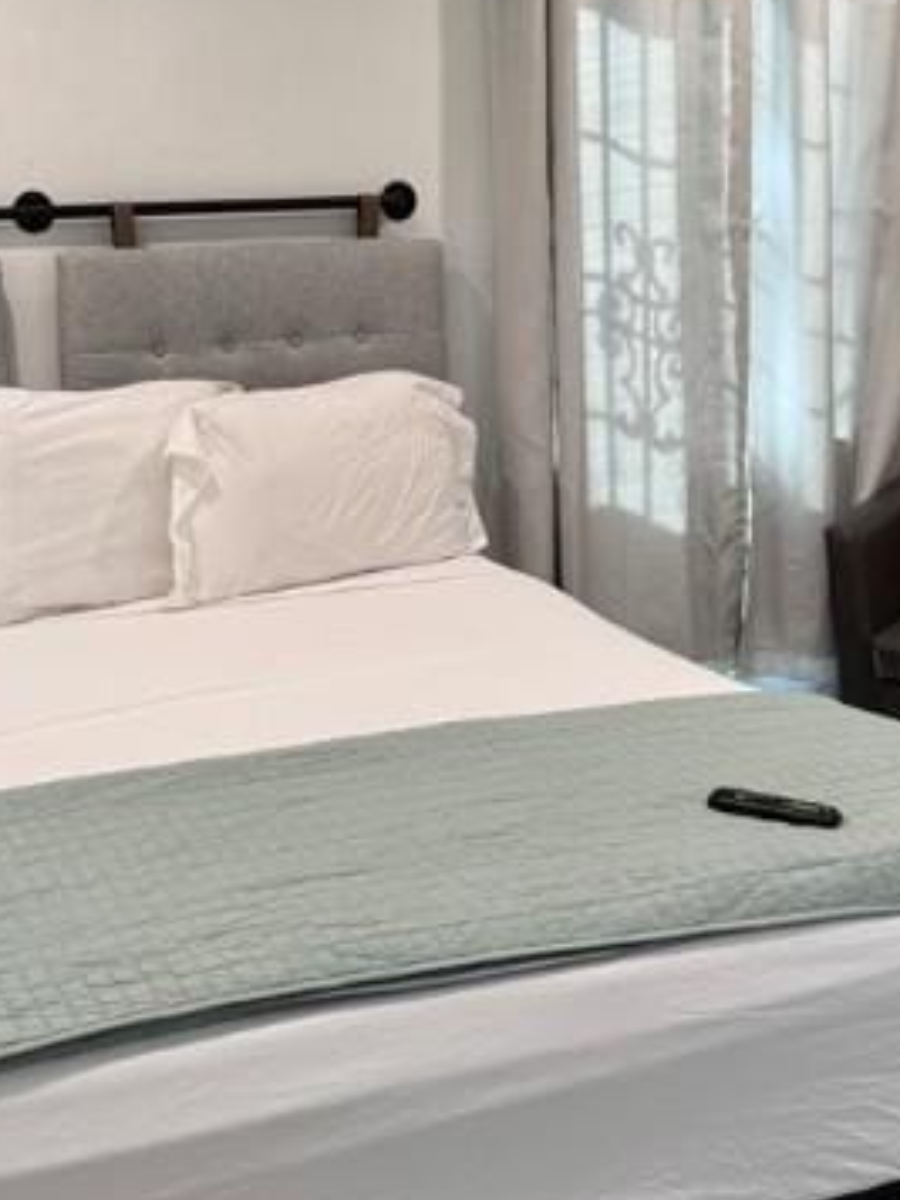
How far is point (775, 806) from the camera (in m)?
2.17
